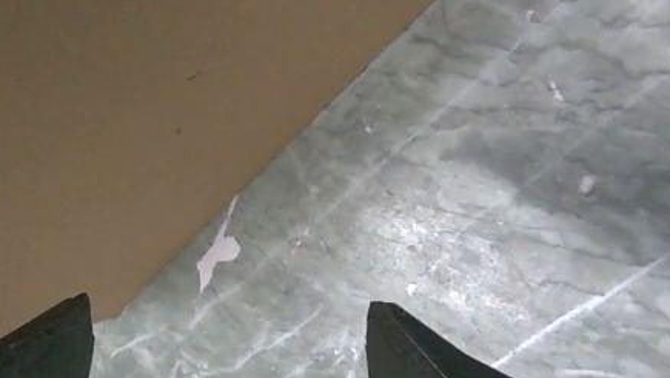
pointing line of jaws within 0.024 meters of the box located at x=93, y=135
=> no
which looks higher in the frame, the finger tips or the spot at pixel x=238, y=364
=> the finger tips
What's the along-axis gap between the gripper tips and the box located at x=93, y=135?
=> 5.5 centimeters
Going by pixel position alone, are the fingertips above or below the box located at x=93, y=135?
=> below
